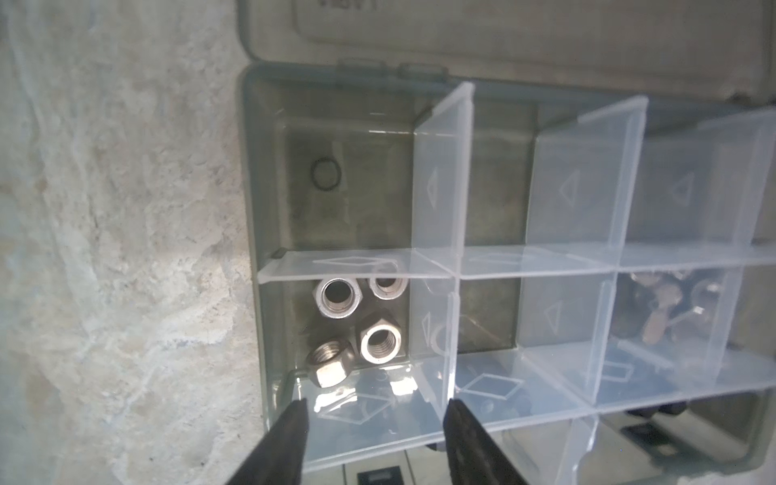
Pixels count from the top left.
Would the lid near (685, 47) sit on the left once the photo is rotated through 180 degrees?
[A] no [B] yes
B
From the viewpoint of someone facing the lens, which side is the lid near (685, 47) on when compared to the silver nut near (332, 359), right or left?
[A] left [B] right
A
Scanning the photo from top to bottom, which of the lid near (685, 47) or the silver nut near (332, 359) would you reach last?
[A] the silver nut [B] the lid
A
